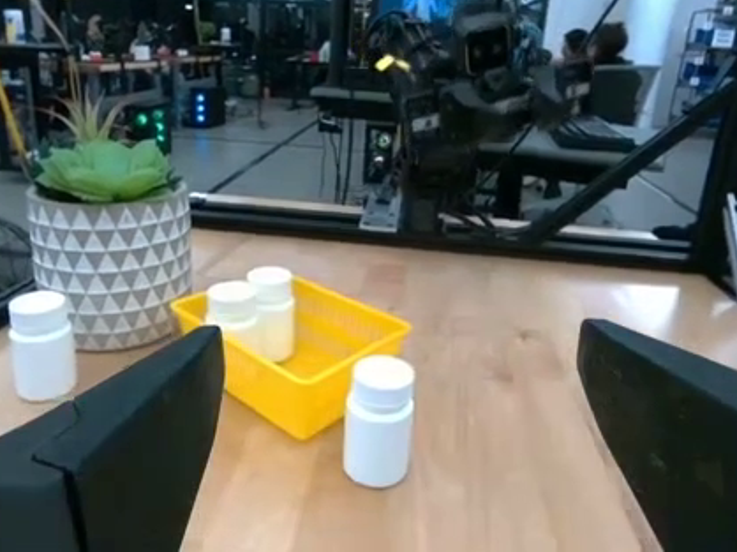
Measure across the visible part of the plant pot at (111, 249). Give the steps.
Physical size ≈ 12.1 cm
Opposite edges: (34, 270), (189, 265)
Size in pixels = √((189 − 34)² + (270 − 265)²) = 155 px
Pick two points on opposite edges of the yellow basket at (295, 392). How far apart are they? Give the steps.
Physical size ≈ 11.5 cm
Opposite edges: (253, 409), (350, 299)
Size in pixels = √((350 − 253)² + (409 − 299)²) = 147 px
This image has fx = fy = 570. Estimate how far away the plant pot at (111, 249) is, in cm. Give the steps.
Depth = focal length × physical size / size in pixels = 570 × 12.1 / 155 = 44.5 cm
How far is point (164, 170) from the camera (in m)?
0.469
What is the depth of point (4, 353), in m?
0.462
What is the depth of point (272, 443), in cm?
37.4
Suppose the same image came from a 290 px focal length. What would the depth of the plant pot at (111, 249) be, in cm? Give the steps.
Depth = focal length × physical size / size in pixels = 290 × 12.1 / 155 = 22.6 cm
